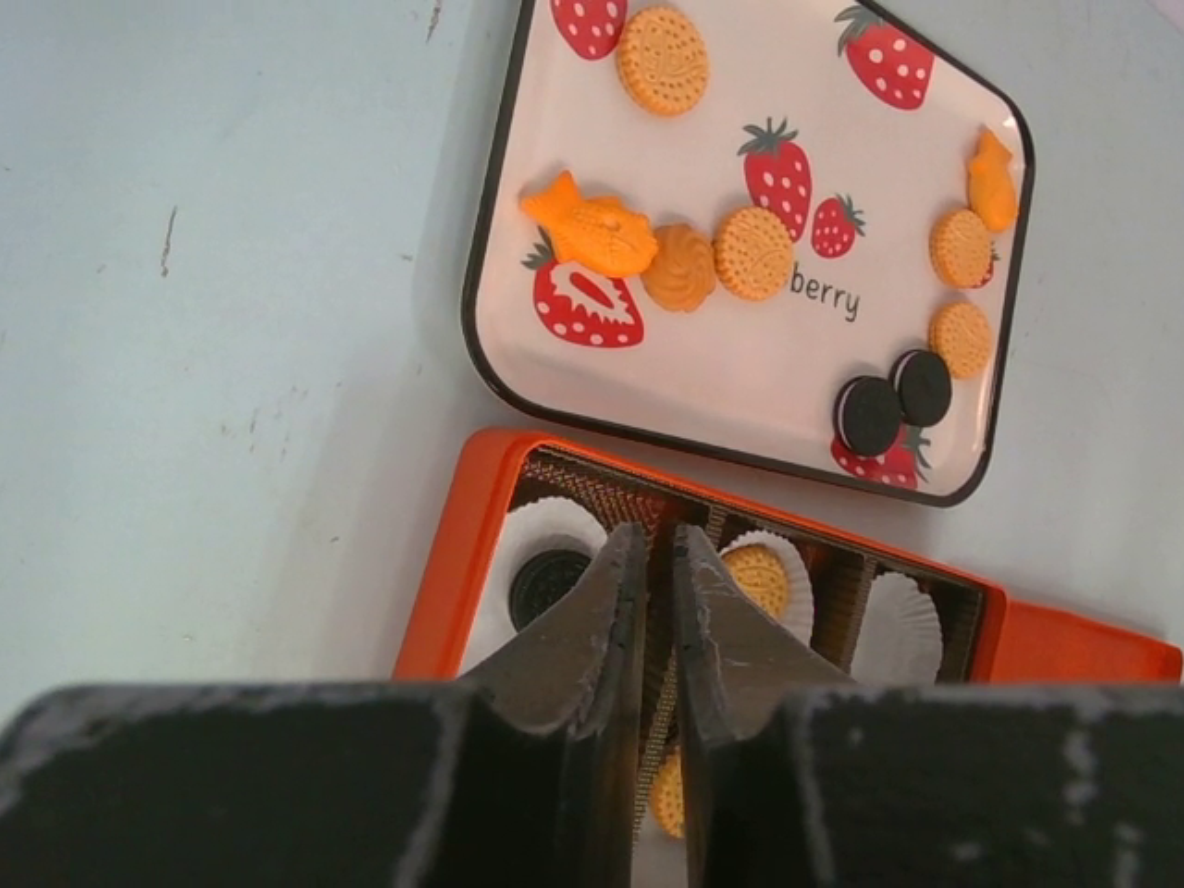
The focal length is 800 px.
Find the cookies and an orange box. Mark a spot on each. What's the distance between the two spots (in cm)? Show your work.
Cookies: pixel (750, 254), depth ≈ 40.0 cm
Orange box: pixel (454, 555), depth ≈ 31.1 cm
Offset across the image ≈ 18.8 cm
Depth offset = 40.0 − 31.1 = 8.9 cm
Total distance = √(offset across the image² + depth offset²) = √(18.8² + 8.9²) = 20.8 cm
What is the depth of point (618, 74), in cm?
36.6
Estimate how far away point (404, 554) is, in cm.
33.1
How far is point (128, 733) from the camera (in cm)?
3.2
